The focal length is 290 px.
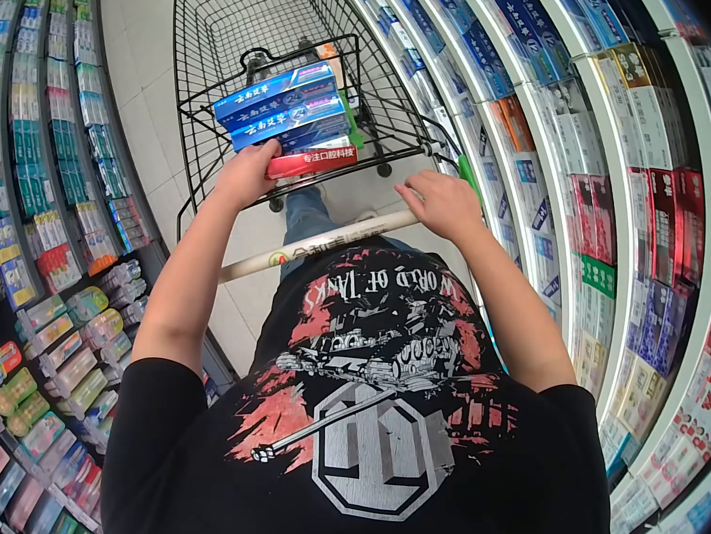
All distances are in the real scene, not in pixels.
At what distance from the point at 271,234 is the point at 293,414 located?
112.9 cm

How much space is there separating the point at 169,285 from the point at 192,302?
3.7 cm

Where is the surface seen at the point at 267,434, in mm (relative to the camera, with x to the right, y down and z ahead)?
(-59, 116, 172)

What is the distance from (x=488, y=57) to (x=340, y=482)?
2.916ft

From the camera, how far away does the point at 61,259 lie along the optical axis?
0.642 metres

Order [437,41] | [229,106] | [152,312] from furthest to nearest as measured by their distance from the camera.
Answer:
[437,41], [229,106], [152,312]

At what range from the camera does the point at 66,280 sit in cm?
65.0

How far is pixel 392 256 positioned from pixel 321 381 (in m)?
0.208

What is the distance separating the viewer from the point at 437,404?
8.72 inches

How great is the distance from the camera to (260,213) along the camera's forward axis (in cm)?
123.9

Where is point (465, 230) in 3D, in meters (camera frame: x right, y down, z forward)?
(0.156, -0.052, 0.392)

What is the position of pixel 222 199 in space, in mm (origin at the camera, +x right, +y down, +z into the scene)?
(-189, -99, 382)

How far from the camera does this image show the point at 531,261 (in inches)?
32.57

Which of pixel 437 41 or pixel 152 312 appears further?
pixel 437 41

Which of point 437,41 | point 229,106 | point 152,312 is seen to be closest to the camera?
point 152,312

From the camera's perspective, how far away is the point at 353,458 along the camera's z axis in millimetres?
168

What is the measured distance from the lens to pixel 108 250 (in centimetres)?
93.3

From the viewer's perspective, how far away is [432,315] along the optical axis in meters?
0.298

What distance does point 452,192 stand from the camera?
388mm

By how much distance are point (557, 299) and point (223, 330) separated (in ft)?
5.026

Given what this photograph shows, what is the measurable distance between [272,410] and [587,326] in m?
0.795
